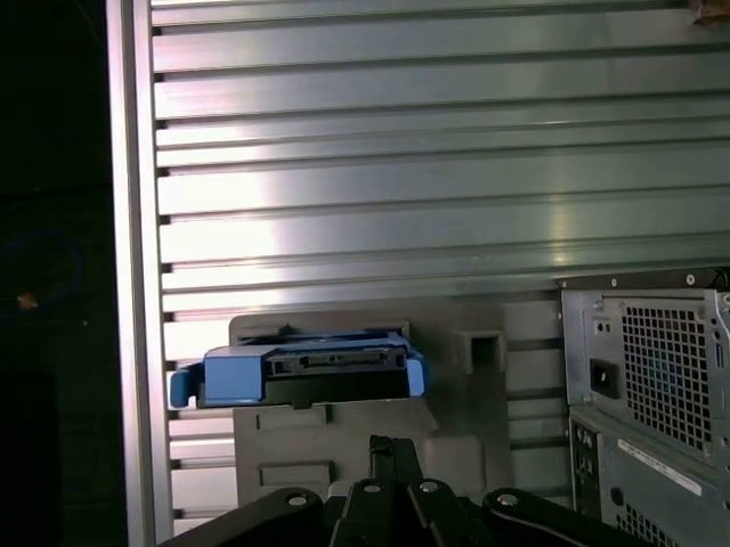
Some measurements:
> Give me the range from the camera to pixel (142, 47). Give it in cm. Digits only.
37
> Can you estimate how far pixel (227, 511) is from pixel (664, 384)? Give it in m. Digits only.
0.33
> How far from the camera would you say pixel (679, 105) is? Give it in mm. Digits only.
373
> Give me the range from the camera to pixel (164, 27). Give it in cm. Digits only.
37
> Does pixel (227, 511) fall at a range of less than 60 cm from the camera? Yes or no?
yes
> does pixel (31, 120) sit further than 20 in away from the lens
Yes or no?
yes
